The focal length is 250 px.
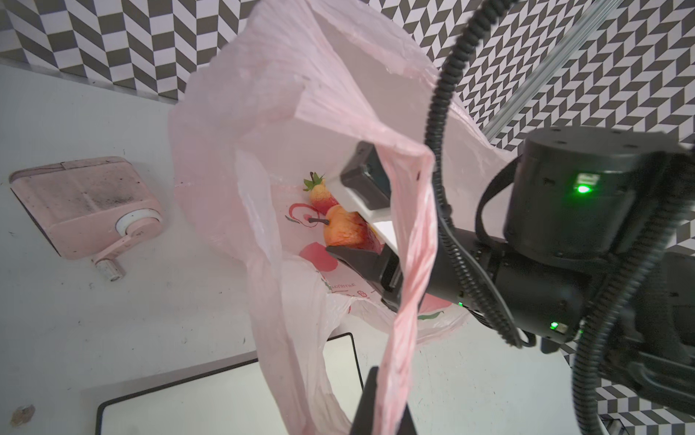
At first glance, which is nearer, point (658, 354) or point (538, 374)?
point (658, 354)

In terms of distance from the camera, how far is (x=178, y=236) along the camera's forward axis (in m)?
0.315

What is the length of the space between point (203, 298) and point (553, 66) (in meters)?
0.847

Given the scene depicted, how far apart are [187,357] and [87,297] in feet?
0.338

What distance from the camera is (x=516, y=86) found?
625 millimetres

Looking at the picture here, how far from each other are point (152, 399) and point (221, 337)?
66mm

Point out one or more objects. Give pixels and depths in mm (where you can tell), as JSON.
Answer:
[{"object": "crank", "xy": [127, 243], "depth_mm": 271}, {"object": "pale pink plastic bag", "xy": [263, 111]}]

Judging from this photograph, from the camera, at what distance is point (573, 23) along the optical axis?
530 mm

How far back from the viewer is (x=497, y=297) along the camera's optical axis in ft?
0.449

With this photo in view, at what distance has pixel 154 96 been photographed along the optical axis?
16.89 inches

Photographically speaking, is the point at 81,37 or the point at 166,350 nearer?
the point at 166,350

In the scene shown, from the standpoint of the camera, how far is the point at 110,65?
1.268 feet

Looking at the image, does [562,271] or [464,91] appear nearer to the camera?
[562,271]

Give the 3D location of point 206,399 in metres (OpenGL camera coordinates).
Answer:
(-0.132, -0.161, -0.236)

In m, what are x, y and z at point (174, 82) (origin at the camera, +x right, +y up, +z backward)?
(-0.263, 0.192, -0.423)

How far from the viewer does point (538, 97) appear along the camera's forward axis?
62.3 cm

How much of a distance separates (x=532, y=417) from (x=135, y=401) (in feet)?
1.797

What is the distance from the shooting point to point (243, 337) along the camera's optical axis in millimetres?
278
